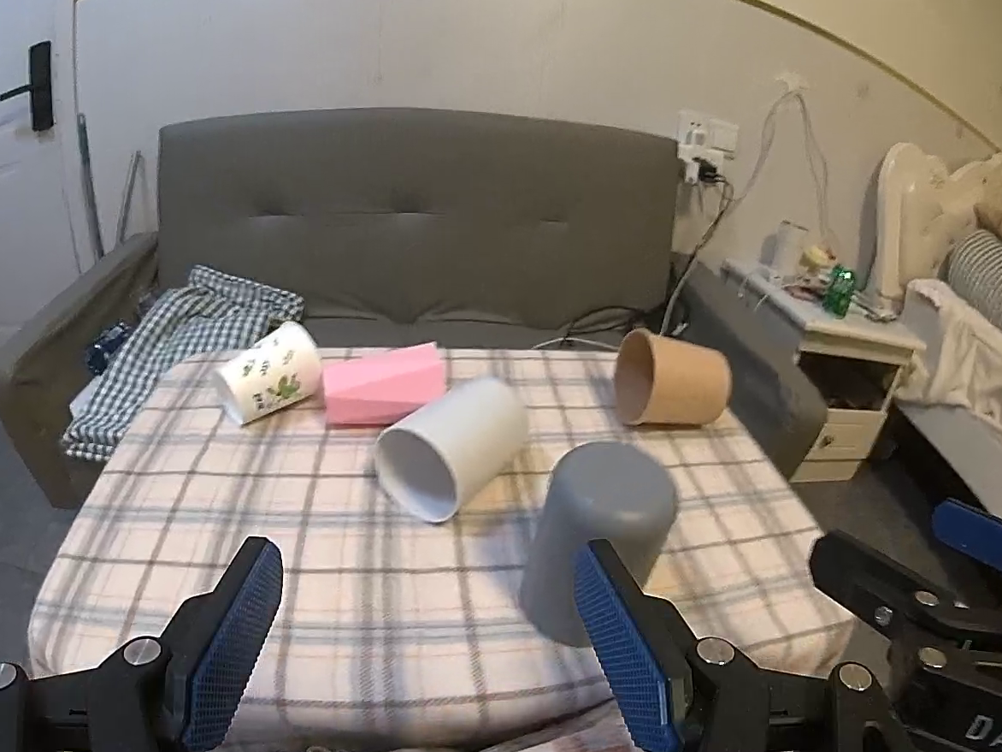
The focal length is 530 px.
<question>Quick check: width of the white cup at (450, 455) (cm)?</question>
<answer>Close to 6.7 centimetres.</answer>
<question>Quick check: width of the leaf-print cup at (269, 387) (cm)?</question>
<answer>Close to 6.0 centimetres.</answer>
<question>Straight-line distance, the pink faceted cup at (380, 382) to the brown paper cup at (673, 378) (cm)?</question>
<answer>Close to 24.6 centimetres.</answer>
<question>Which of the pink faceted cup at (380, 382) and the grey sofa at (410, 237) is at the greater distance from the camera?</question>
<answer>Probably the grey sofa.</answer>
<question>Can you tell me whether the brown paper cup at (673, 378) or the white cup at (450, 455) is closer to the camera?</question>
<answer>The white cup, I think.</answer>
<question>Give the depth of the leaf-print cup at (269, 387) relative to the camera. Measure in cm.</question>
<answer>It's roughly 42.1 centimetres from the lens.</answer>
